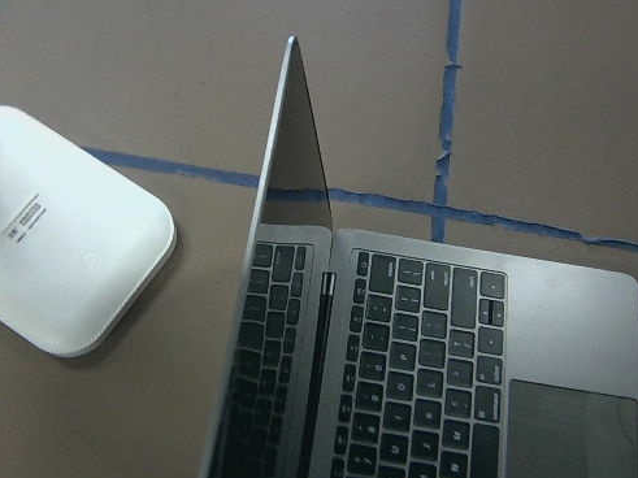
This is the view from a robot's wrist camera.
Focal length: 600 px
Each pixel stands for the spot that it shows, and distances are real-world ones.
Input: Calculate the distance from the point at (356, 263) to the point at (451, 48).
Output: Estimated: 19.8 centimetres.
Input: Tell me how far into the scene the point at (177, 450) sits, measured from the camera.
Output: Looks like 36.4 centimetres.
Input: checking depth order, the point at (451, 48) or the point at (17, 160) nearer the camera?
Output: The point at (17, 160), it seems.
Input: Are the camera and the point at (39, 13) separated by more than 75 centimetres? Write 1 for yes and 0 for no.
Output: 0
Input: is the point at (156, 142) further away than 31 centimetres from cam
Write 1 for yes and 0 for no.
Output: 1
Input: How much distance separates the camera from the point at (356, 263)?
Output: The point at (356, 263) sits about 41.1 centimetres away.
Input: How much is the distance from the point at (156, 142) to the point at (177, 450)?
Output: About 21.1 centimetres, straight-line.
Input: I want to know how far the point at (352, 140) is from the camera.
Output: The camera is 44.6 centimetres from the point at (352, 140).
